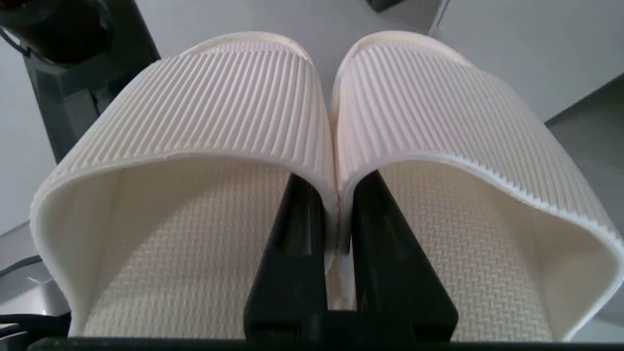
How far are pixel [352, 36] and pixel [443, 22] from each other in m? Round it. About 0.33 m
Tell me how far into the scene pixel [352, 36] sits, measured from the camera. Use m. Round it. About 0.82 m
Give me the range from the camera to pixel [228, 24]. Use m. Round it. About 0.85 m
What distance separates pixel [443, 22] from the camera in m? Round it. About 0.53 m
